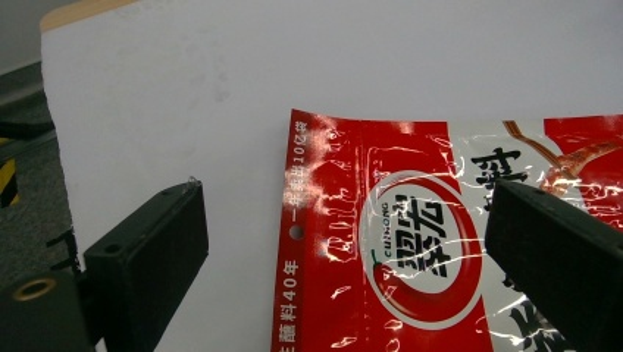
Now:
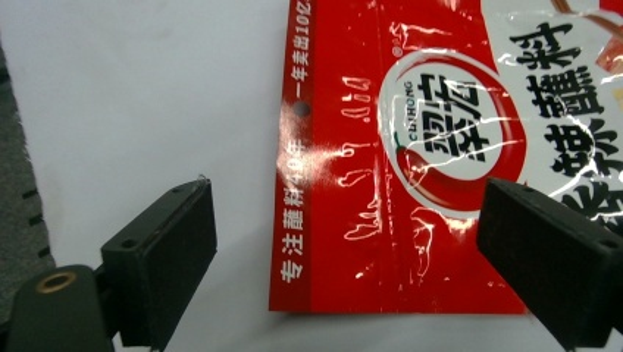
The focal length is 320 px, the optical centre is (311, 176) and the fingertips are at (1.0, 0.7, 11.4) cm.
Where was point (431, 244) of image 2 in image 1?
out of view
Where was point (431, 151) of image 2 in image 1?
[402, 267]
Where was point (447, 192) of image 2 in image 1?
[415, 305]
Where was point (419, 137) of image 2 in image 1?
[393, 253]
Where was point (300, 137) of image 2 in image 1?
[295, 256]
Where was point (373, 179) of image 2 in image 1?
[353, 291]
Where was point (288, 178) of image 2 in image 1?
[284, 295]
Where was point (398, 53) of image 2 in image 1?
[378, 176]
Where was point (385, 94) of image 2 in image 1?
[366, 214]
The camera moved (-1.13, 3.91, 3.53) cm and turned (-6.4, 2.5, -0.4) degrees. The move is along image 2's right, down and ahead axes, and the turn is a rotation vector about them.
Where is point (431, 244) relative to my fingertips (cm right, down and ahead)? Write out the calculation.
Match in image 1: out of view, so can't triangulate
Depth by eye: about 11.9 cm
Right of the camera = (x - centre x) * depth / focal length = (431 - 311) * 11.9 / 320 = 4.5 cm
Down from the camera = (y - centre y) * depth / focal length = (244 - 176) * 11.9 / 320 = 2.5 cm
From the fingertips = (right, down, depth) - fingertips = (4.5, 2.5, 11.9) - (1.0, 0.7, 11.4) = (3.5, 1.8, 0.5) cm
Is that point where the fingertips would close? no
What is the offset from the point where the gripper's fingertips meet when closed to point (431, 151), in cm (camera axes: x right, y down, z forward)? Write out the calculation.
Match in image 1: (402, 267)
Lens distortion: small
Corrected for the turn = (402, 267) rotated by (6.4, -2.5, 0.4) degrees = (385, 229)
Parallax in y = 229 - 151 = 78 px
Pixels from centre = 229 - 176 = 53 px
Depth = (focal length * move down - pixels from centre * move ahead) / parallax = (320 * 3.91 - 53 * 3.53) / 78 = (1251.2 - 187.09) / 78 = 1064.11 / 78 = 13.6 cm
Right of the camera = (x - centre x) * depth / focal length = (431 - 311) * 13.6 / 320 = 5.1 cm
Down from the camera = (y - centre y) * depth / focal length = (151 - 176) * 13.6 / 320 = -1.1 cm
From the fingertips = (right, down, depth) - fingertips = (5.1, -1.1, 13.6) - (1.0, 0.7, 11.4) = (4.1, -1.8, 2.2) cm
Is that point where the fingertips would close? no
